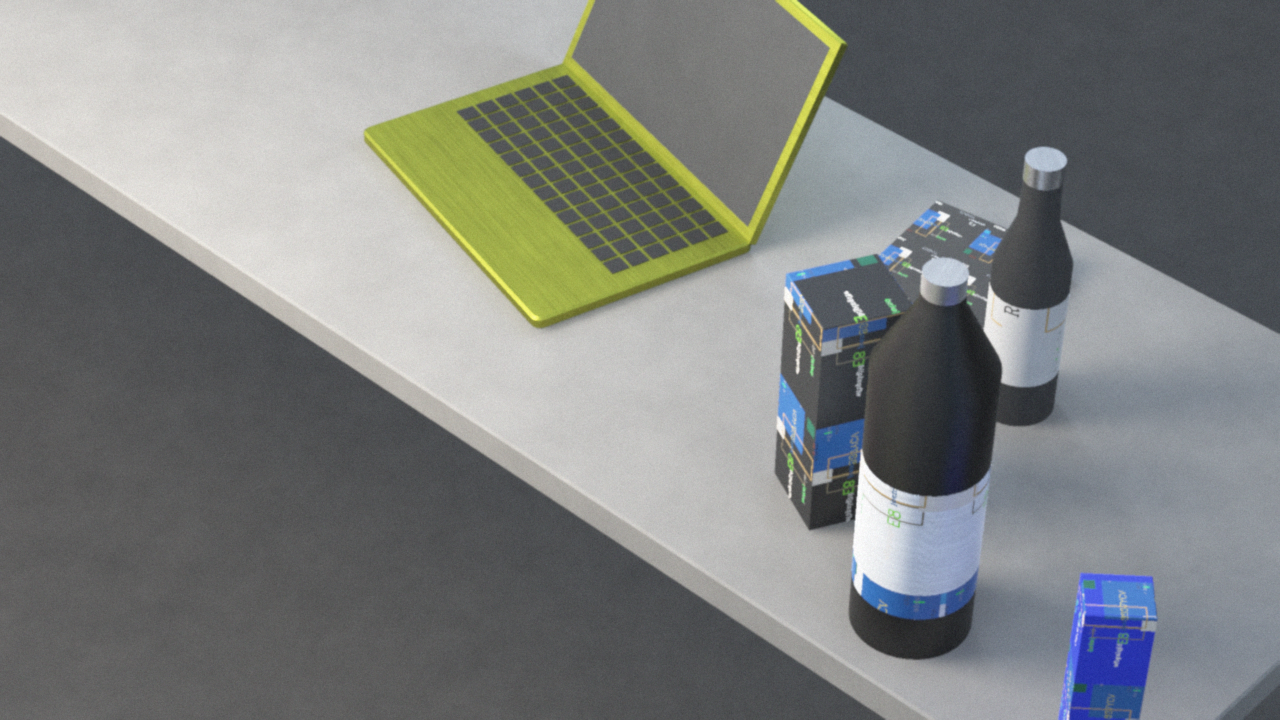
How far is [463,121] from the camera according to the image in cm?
251.2

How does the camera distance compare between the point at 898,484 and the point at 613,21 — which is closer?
the point at 898,484

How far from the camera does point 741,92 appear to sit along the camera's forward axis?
2.399 metres

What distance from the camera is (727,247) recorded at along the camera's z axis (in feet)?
7.811

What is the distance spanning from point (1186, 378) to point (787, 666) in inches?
30.78

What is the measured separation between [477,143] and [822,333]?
1.846 feet

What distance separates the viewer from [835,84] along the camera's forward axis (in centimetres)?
374.4

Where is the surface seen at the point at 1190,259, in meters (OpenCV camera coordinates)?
(0.656, -0.120, 3.473)

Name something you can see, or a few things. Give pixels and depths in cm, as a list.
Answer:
- laptop (621, 149): 248.4 cm

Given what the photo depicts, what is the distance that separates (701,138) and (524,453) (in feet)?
1.222

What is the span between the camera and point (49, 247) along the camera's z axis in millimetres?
3460

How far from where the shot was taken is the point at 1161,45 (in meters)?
3.823

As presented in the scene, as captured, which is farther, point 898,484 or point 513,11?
point 513,11

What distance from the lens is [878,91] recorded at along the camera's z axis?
12.248ft

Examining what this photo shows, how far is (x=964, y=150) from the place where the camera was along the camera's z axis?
3.637 meters

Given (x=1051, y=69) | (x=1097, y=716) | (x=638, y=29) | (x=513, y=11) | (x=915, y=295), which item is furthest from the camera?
(x=1051, y=69)

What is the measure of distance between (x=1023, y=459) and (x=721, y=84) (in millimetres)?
433

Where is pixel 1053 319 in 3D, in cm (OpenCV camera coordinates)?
(30.8, -3.0, 217.1)
